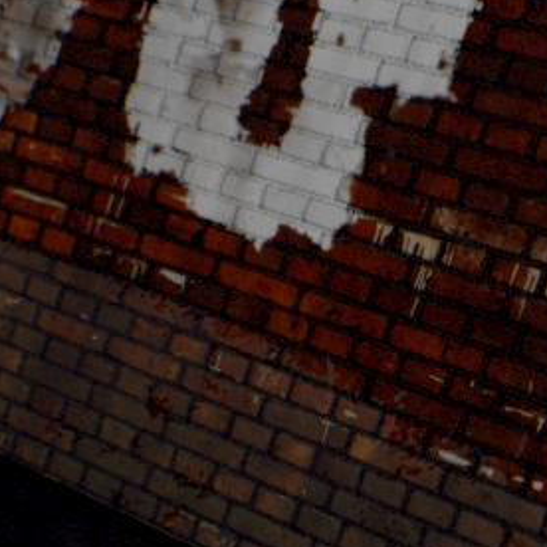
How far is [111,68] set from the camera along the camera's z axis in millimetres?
2556

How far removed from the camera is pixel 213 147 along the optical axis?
2.31m

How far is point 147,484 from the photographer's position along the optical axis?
2.18 meters

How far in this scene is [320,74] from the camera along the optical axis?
2186 millimetres

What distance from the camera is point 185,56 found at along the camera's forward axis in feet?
7.97

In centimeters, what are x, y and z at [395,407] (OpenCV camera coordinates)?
(36, 40, 185)

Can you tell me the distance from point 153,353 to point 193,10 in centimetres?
116

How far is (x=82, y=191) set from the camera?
8.27 ft

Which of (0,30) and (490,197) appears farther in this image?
(0,30)

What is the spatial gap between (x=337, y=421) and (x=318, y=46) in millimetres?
1189

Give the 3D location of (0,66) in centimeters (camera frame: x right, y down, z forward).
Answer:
(-95, -71, 278)

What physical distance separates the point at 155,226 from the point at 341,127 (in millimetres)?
720

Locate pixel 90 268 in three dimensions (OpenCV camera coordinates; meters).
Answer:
(-0.61, 0.01, 2.45)

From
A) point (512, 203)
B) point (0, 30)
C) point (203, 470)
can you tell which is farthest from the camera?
point (0, 30)

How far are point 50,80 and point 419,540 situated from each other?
207 centimetres

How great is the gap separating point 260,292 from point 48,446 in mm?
968

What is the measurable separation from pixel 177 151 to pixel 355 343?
36.1 inches

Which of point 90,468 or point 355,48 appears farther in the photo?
point 90,468

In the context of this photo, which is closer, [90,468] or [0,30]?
[90,468]

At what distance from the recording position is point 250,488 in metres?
2.01

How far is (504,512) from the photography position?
164cm

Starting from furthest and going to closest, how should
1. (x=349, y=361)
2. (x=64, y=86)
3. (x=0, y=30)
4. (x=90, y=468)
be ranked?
(x=0, y=30)
(x=64, y=86)
(x=90, y=468)
(x=349, y=361)

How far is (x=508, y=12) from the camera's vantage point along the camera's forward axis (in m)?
1.95
